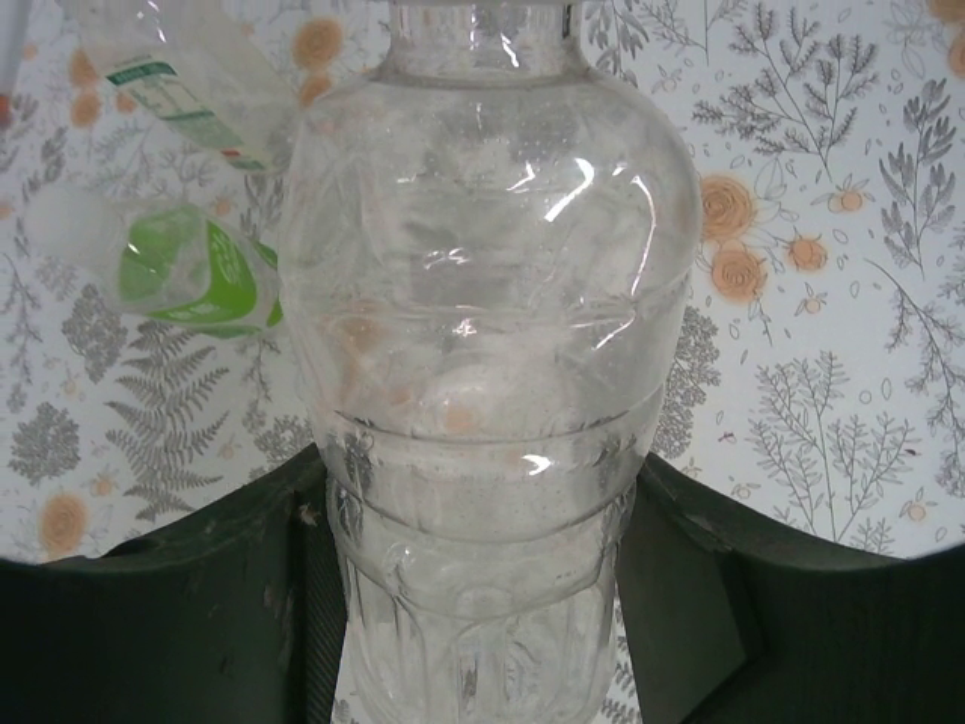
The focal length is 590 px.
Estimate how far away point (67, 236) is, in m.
0.25
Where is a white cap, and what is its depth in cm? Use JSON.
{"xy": [71, 222], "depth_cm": 25.3}
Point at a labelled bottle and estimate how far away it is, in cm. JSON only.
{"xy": [166, 263], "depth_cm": 28.9}
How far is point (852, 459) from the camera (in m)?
0.31
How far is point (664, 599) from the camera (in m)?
0.09
